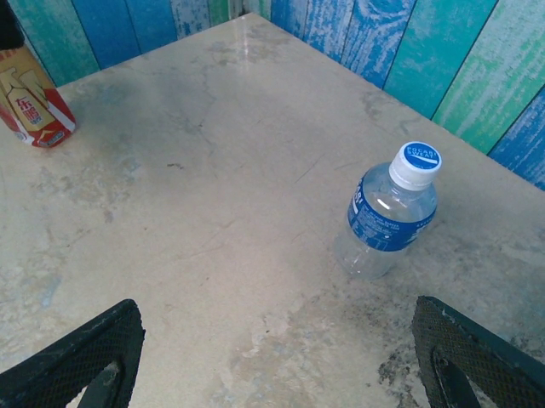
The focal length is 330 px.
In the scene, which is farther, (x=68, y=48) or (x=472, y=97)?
(x=68, y=48)

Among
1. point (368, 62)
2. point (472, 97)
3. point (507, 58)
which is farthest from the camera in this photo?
point (368, 62)

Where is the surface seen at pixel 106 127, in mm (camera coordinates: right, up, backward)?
(-233, 106, -467)

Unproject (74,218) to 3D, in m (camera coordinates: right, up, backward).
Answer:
(-0.227, -0.018, -0.380)

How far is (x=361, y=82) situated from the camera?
1.767 feet

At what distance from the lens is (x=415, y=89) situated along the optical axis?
1.663 ft

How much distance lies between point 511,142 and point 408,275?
25.0 centimetres

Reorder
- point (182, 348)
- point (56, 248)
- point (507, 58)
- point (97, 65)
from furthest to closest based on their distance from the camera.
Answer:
point (97, 65), point (507, 58), point (56, 248), point (182, 348)

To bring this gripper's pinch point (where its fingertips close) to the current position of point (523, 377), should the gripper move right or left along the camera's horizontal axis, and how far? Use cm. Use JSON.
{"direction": "right", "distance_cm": 4.0}

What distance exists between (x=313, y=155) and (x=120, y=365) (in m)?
0.39

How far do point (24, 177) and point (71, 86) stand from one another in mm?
184

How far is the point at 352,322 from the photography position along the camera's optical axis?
0.32 metres

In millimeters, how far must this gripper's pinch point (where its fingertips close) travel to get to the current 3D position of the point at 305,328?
239

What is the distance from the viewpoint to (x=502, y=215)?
15.62 inches

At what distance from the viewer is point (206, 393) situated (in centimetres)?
28.3

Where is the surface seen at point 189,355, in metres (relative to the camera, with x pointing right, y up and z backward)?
(-0.075, -0.139, -0.300)

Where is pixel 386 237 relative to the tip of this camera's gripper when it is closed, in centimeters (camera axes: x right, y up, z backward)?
(9.0, 0.4, -17.2)

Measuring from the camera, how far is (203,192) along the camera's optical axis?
0.41 metres

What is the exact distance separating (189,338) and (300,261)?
0.13 m

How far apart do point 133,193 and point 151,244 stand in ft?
0.25

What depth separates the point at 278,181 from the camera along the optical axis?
0.42 meters

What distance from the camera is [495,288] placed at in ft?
1.13

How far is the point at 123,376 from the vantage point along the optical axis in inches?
3.33

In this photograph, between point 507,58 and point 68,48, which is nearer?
point 507,58

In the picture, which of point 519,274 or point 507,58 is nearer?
point 519,274

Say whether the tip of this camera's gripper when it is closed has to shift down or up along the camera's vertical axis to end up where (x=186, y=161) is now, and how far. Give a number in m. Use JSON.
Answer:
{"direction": "up", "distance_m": 0.086}
